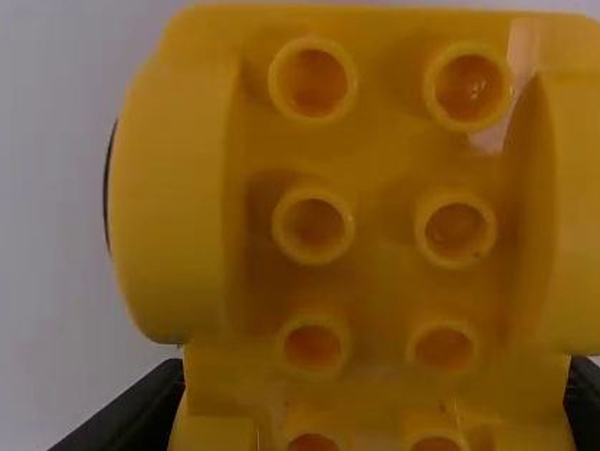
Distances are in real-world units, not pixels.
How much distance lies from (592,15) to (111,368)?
11.5cm

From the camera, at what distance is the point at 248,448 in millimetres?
77

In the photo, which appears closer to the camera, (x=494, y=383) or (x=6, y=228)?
(x=494, y=383)

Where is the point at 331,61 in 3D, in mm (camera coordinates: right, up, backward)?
(4, 18, -61)

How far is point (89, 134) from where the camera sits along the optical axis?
107mm

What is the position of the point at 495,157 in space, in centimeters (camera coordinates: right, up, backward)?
(2.4, 0.8, -6.6)

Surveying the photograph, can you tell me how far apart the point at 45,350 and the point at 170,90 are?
0.261 feet

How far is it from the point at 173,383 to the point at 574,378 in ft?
0.189

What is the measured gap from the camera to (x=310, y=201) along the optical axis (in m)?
0.067

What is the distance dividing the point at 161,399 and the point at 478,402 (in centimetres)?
4.3

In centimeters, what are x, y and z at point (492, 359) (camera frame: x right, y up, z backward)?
(2.6, -1.8, -7.3)

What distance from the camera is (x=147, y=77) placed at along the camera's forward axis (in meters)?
0.064

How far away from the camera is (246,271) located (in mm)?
71

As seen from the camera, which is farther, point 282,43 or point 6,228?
point 6,228

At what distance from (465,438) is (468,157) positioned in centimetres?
3.9

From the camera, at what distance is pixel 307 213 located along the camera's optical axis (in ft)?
0.223

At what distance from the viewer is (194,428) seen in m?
0.078

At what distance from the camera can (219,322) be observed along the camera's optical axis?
6.8 cm

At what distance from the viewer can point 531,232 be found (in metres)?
0.064

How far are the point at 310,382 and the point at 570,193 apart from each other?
4.2 cm

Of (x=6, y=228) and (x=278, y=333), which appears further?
(x=6, y=228)
